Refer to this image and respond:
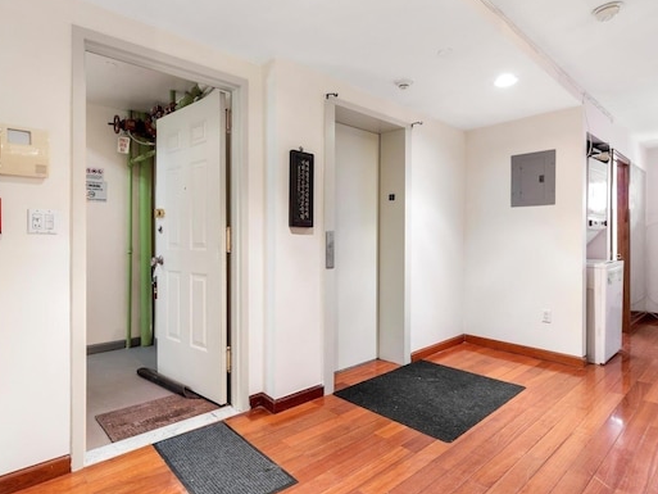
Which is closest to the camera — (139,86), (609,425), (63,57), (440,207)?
(63,57)

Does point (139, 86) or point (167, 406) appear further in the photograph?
point (139, 86)

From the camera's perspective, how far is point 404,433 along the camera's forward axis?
2.30m

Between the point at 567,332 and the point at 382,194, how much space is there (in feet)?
6.57

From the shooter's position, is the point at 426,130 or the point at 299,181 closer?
the point at 299,181

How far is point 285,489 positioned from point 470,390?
1.69m

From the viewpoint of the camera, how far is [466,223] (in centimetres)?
422

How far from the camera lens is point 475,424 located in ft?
7.97

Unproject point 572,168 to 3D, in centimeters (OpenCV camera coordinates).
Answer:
(208, -67, 350)

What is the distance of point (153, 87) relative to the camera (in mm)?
3221

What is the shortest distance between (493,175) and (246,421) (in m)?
3.20

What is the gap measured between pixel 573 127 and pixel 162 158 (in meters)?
3.42

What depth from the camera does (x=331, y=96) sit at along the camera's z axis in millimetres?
2734

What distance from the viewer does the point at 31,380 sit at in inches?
66.3

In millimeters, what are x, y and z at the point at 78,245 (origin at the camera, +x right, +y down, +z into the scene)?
(-1182, -7, 1807)

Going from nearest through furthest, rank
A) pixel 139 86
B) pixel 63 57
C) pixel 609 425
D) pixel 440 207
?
pixel 63 57 → pixel 609 425 → pixel 139 86 → pixel 440 207

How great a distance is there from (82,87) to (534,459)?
286cm

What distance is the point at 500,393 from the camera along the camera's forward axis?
2.90m

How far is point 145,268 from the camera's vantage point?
3.94 meters

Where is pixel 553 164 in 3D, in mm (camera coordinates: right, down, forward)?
(1980, -729, 3601)

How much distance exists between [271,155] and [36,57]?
1246 millimetres

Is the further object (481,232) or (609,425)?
(481,232)

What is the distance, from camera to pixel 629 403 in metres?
2.74
